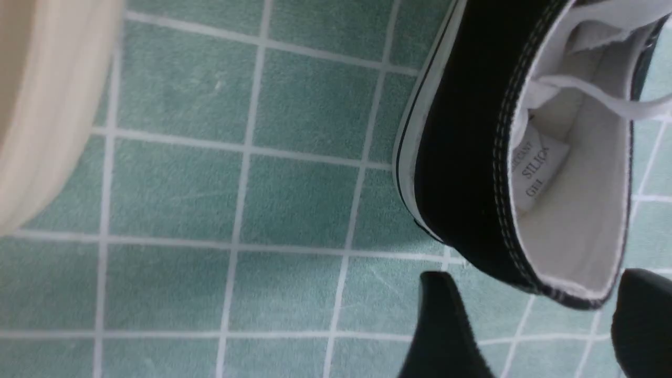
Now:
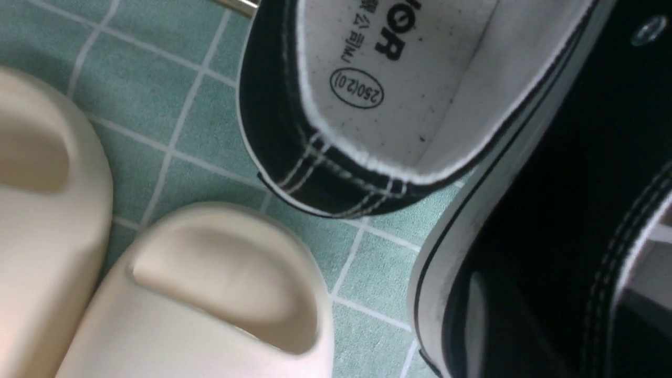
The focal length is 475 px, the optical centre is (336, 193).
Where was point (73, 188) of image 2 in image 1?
out of view
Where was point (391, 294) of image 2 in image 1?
out of view
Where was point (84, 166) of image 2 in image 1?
out of view
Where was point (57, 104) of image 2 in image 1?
out of view
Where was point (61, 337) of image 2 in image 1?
out of view
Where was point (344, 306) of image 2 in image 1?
out of view
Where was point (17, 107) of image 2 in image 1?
out of view
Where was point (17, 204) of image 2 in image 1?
out of view
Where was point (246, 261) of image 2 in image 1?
out of view
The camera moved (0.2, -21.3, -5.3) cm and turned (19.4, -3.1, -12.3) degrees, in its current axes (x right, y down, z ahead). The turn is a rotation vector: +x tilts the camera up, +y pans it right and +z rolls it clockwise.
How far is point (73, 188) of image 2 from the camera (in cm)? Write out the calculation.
Match in image 1: out of view, so can't triangulate
Depth ≈ 18.3 cm
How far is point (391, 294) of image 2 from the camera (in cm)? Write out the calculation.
Match in image 1: out of view, so can't triangulate
Depth ≈ 23.7 cm
